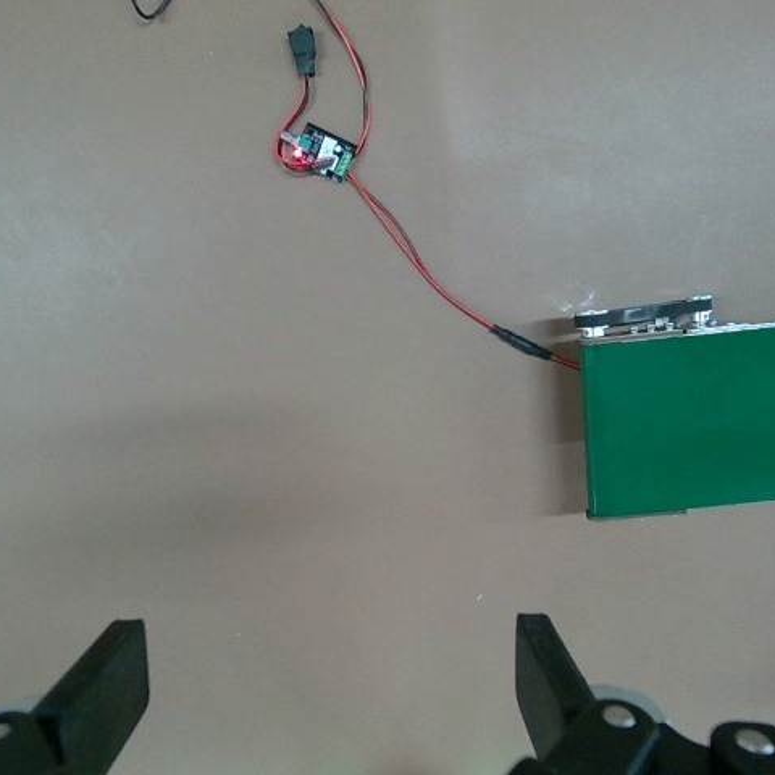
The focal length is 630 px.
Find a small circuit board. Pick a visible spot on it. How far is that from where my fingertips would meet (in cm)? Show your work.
Where the fingertips would meet: at (335, 631), depth ≈ 16.4 cm
Small circuit board: at (328, 152), depth ≈ 54.3 cm
Ahead = object depth − fingertip depth = 54.3 − 16.4 = 37.9 cm
Right of the fingertips ≈ -3.0 cm
Down from the fingertips ≈ -27.3 cm
Distance = √(ahead² + right² + down²) = √(37.9² + (-3.0)² + (-27.3)²) = 46.8 cm
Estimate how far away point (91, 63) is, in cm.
54.3
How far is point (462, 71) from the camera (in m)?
0.535
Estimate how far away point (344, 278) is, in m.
0.571
